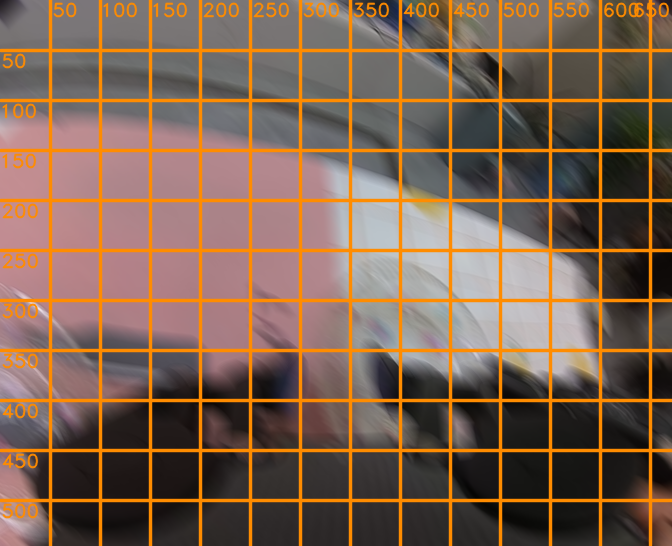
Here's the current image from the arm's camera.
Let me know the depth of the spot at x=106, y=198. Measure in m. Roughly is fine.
Seen from the camera, the spot at x=106, y=198 lies at a depth of 0.15 metres.

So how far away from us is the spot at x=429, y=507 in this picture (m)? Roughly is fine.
The photo places the spot at x=429, y=507 at a depth of 0.04 metres.

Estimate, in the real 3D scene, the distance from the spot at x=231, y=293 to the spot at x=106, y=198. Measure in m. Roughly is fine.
In the real scene, the spot at x=231, y=293 and the spot at x=106, y=198 are separated by 0.10 metres, point to point.

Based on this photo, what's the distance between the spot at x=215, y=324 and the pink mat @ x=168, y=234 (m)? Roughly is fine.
Going straight from the spot at x=215, y=324 to the pink mat @ x=168, y=234 covers 0.06 metres.

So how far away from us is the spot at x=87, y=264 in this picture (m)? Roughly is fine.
From the viewpoint of this photo, the spot at x=87, y=264 is 0.13 metres away.

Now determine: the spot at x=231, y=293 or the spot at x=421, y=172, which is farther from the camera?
Out of the spot at x=231, y=293 and the spot at x=421, y=172, the one further from the camera is the spot at x=421, y=172.

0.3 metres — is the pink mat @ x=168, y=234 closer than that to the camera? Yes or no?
Yes.

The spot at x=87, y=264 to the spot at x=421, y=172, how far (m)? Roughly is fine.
Measured point to point, the spot at x=87, y=264 and the spot at x=421, y=172 are 1.17 metres apart.

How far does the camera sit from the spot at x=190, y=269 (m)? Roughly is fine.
The z-distance from the camera to the spot at x=190, y=269 is 0.16 metres.

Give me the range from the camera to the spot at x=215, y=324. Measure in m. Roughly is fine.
Along the camera's viewing axis, the spot at x=215, y=324 is 0.16 metres out.

